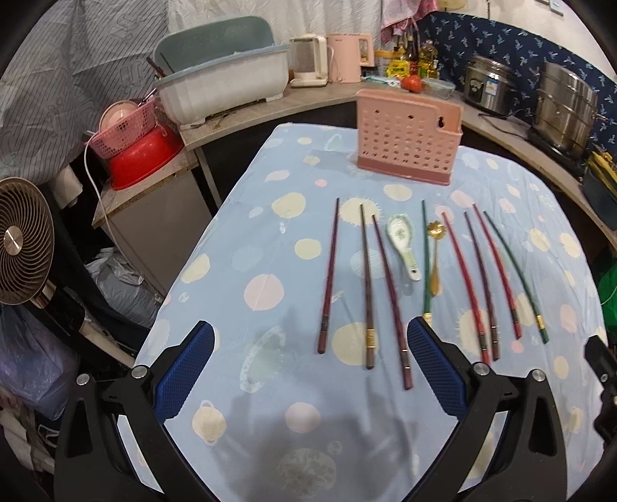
[request] Estimate how far from the lens point (329, 158) is.
[A] 29.5 centimetres
[B] 45.6 centimetres
[reply] [B] 45.6 centimetres
[request] Is it more than 40 centimetres from the camera to the red basin at pixel (143, 155)?
[A] Yes
[B] No
[reply] [A] Yes
[request] Which is the more distant of point (427, 432) and point (400, 289)?
[A] point (427, 432)
[B] point (400, 289)
[reply] [B] point (400, 289)
[request] Checking: how far is point (322, 402) from the small gold spoon at pixel (435, 254)?
[A] 22.8 centimetres
[B] 49.7 centimetres
[reply] [A] 22.8 centimetres
[request] Identify whichever of the small gold spoon at pixel (435, 254) and the white dish tub at pixel (227, 89) lies farther from the camera.
[A] the small gold spoon
[B] the white dish tub
[reply] [B] the white dish tub
[request] Would the white ceramic spoon at pixel (402, 241) be more than 14 centimetres from the camera in this shot?
[A] Yes
[B] No
[reply] [A] Yes
[request] Tell me the distance between the camera and point (265, 212).
[A] 4.0 centimetres
[B] 17.1 centimetres
[C] 35.3 centimetres
[D] 8.3 centimetres
[reply] [C] 35.3 centimetres
[request] Can you tell how far point (125, 316) is from the camera?
[A] 36.0 centimetres
[B] 21.4 centimetres
[C] 60.5 centimetres
[D] 12.8 centimetres
[reply] [C] 60.5 centimetres
